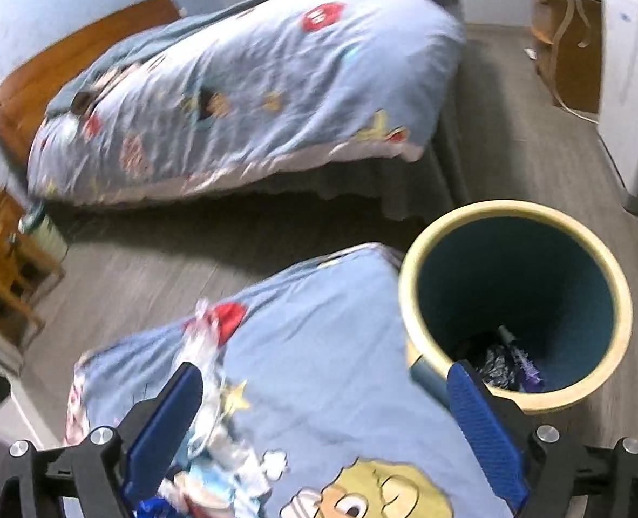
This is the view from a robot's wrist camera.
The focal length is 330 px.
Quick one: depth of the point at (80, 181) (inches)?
40.4 inches

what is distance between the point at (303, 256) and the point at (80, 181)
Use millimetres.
976 millimetres

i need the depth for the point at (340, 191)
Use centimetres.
62.7 centimetres

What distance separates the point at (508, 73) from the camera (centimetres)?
128.8 centimetres

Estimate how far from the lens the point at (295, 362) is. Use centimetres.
33.7 centimetres

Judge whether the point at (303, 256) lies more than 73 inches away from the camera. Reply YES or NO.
NO

